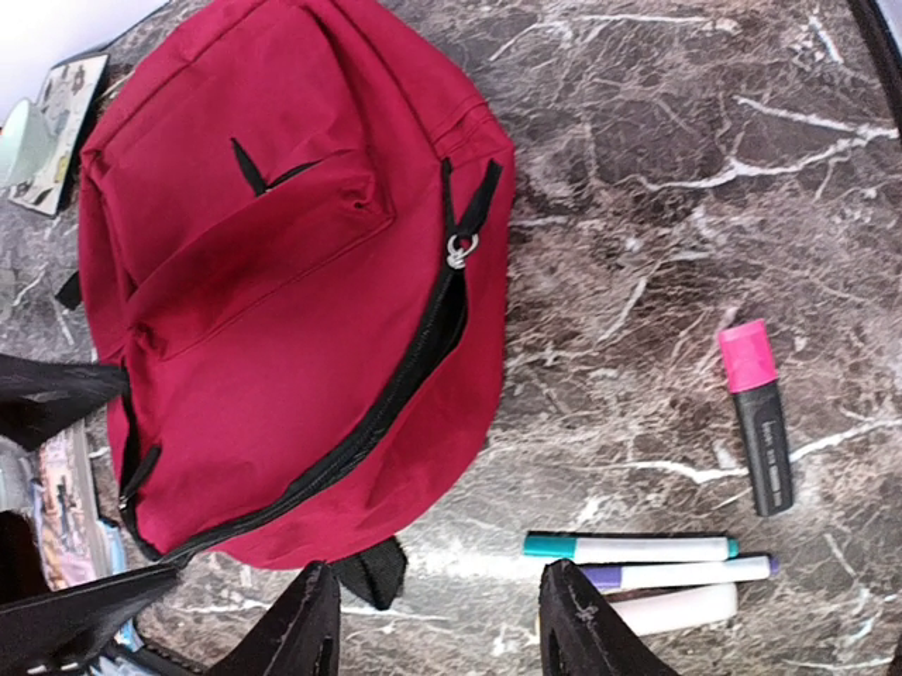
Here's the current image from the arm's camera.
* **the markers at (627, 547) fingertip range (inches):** 7.4
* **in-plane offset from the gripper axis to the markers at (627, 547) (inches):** right by 4.1, then down by 4.7
